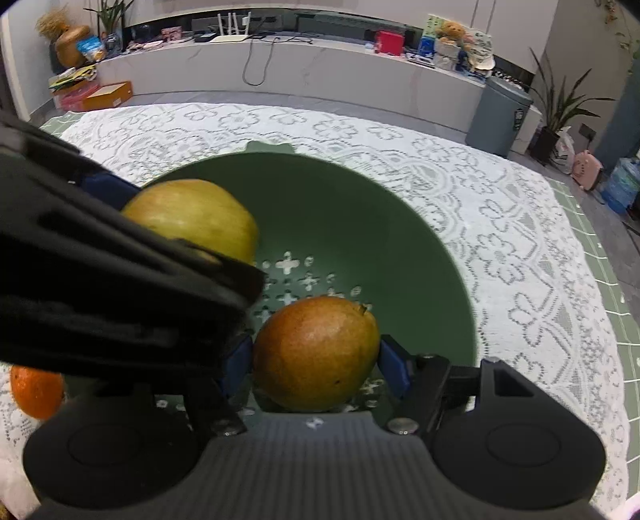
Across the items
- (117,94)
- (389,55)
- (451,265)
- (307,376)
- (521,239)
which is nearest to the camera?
(307,376)

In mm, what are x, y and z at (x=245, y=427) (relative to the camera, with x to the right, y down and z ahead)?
(-15, 34, 56)

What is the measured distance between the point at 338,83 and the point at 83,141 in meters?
1.348

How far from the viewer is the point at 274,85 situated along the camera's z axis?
1.406m

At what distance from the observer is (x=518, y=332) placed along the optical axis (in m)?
0.215

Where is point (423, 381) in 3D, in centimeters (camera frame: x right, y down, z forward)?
(3.1, 3.2, 7.9)

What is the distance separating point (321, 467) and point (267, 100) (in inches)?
64.75

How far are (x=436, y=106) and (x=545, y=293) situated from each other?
1.474 metres

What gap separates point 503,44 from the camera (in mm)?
1103

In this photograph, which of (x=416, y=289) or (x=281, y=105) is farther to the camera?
(x=281, y=105)

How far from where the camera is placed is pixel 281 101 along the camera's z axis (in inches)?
54.76

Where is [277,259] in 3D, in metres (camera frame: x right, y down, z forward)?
(-0.029, -0.008, 0.230)

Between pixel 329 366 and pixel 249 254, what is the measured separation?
5.7 centimetres

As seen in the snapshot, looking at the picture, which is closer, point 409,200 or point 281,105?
point 409,200

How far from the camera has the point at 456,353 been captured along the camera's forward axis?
12.4 centimetres

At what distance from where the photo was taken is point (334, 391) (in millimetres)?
117

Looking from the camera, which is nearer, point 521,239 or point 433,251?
point 433,251

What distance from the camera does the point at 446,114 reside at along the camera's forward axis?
4.478 feet

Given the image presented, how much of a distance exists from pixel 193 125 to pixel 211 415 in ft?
1.395

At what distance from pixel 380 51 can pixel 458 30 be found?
1.599ft

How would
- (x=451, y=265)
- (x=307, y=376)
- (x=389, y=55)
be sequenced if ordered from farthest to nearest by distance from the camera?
(x=389, y=55), (x=451, y=265), (x=307, y=376)

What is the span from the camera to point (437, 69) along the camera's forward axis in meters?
1.216

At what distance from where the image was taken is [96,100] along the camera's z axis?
4.291 ft
